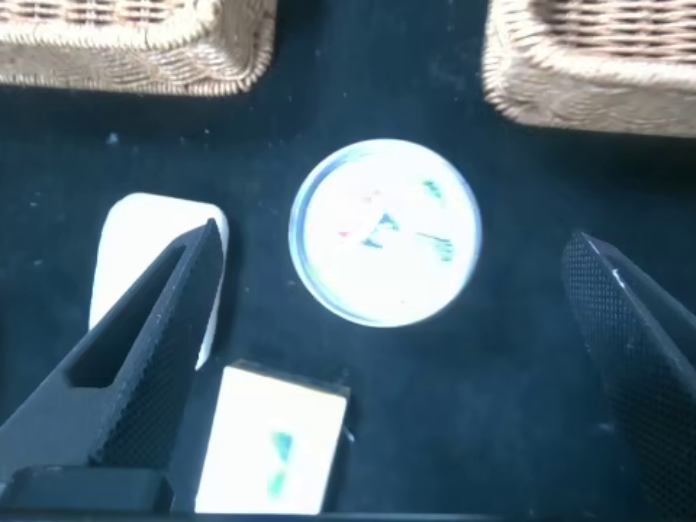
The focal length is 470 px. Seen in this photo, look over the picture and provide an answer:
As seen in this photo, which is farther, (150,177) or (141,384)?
(150,177)

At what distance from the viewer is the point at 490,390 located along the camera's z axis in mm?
231

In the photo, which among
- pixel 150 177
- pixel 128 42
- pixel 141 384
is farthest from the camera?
pixel 150 177

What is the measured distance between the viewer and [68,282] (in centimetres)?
26.3

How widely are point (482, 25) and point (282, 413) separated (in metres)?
0.213

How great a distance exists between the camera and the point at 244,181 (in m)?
0.247

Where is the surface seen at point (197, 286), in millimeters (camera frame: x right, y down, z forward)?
(-37, 6, 116)

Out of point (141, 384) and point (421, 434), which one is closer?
point (141, 384)

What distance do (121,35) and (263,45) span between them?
0.235 ft

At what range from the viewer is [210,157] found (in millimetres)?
250

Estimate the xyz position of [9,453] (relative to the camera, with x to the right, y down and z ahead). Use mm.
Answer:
(-51, 29, 71)

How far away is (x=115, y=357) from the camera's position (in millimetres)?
92

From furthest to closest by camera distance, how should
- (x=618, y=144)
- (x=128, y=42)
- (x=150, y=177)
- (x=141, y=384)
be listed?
(x=150, y=177) → (x=618, y=144) → (x=128, y=42) → (x=141, y=384)

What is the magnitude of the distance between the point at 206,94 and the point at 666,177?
0.231 m

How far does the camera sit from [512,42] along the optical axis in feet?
0.543

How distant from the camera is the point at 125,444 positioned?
80 millimetres

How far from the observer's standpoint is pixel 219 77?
233 millimetres

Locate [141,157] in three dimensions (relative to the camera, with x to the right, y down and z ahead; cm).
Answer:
(-11.1, -5.6, 25.6)

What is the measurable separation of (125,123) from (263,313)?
12.8 centimetres

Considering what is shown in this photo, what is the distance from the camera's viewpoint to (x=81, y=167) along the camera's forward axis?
0.262m

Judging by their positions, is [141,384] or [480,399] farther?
[480,399]

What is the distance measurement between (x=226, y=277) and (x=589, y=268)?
184 mm

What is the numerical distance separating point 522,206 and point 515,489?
14.0 centimetres
